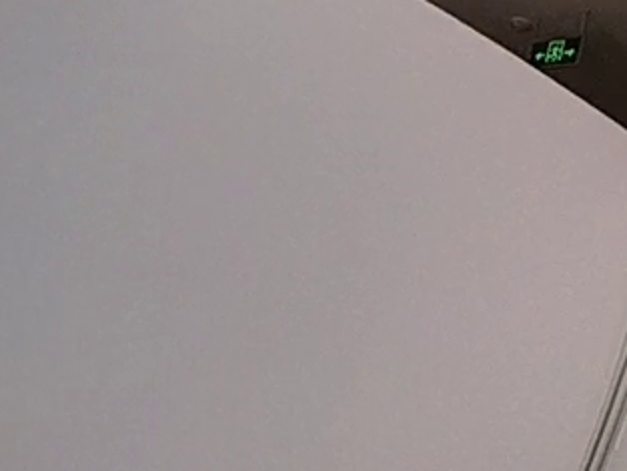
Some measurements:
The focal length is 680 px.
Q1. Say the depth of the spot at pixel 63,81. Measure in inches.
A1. 25 inches

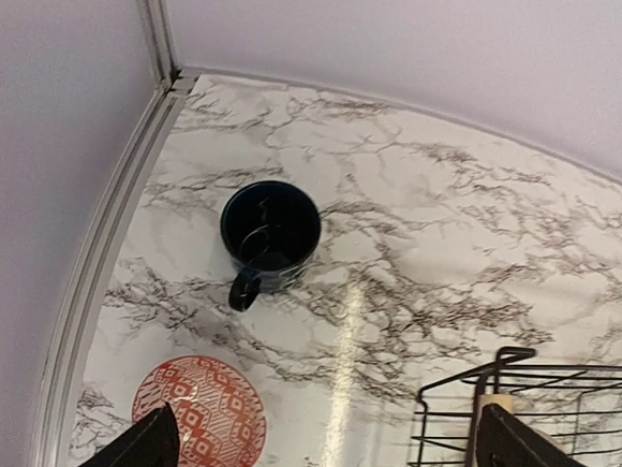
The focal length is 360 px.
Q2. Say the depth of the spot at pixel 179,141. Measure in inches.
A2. 18 inches

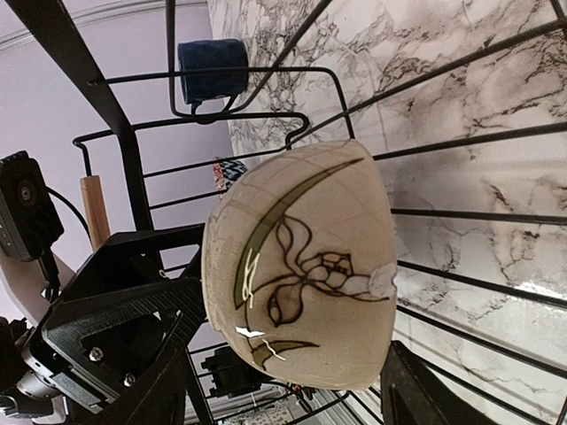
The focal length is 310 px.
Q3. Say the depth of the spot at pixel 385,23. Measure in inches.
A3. 5 inches

